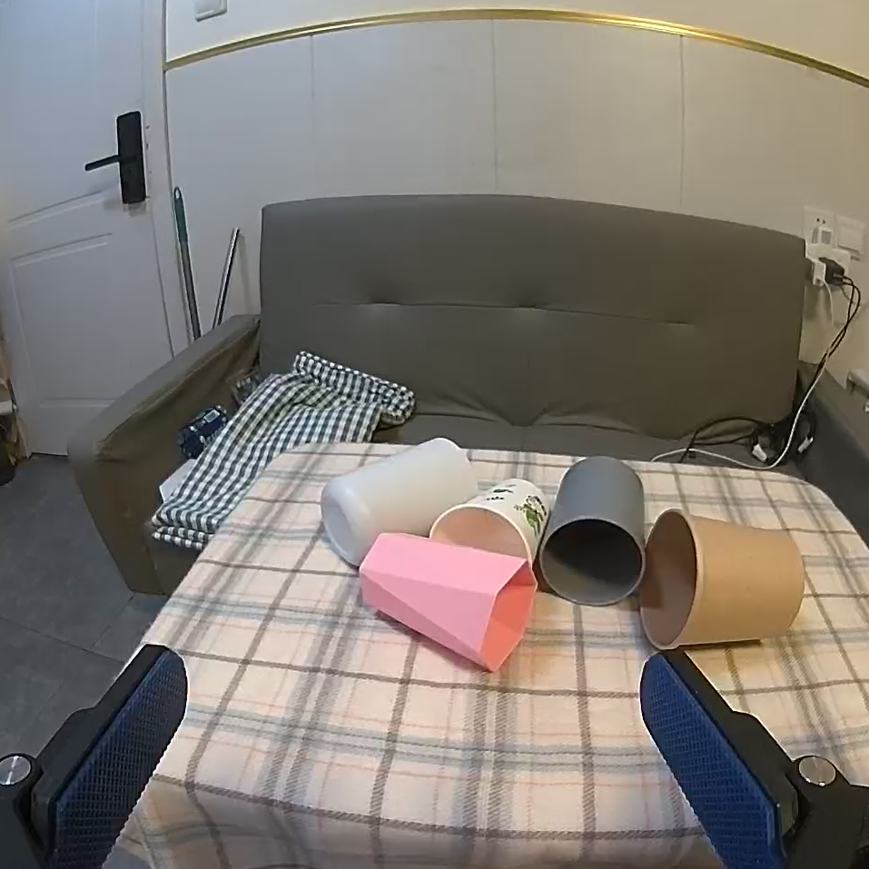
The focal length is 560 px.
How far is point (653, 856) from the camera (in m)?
0.21
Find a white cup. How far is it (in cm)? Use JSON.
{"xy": [399, 492], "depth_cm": 38.1}
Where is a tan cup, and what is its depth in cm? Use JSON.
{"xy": [716, 583], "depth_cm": 27.8}
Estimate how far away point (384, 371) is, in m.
1.12
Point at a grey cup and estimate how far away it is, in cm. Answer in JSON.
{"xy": [591, 558], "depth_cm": 39.4}
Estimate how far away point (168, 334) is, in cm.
136.8
